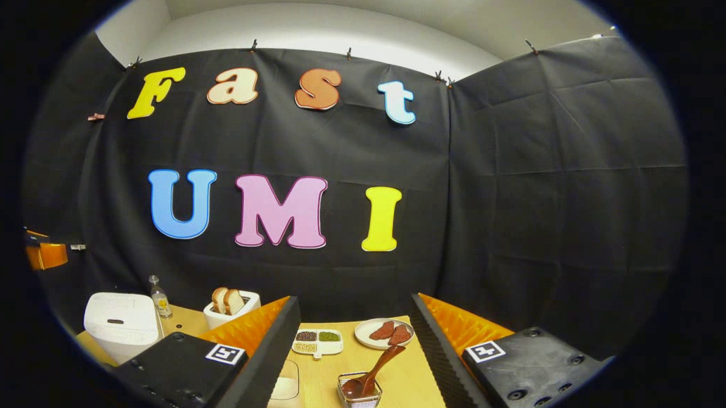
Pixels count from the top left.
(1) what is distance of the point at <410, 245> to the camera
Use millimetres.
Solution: 1010 mm
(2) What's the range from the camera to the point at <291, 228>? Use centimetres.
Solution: 83.1 cm
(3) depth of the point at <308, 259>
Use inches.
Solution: 33.3 in
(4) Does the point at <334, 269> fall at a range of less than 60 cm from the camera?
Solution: No
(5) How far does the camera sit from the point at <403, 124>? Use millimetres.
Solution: 1064 mm
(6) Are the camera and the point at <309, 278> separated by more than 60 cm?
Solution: Yes
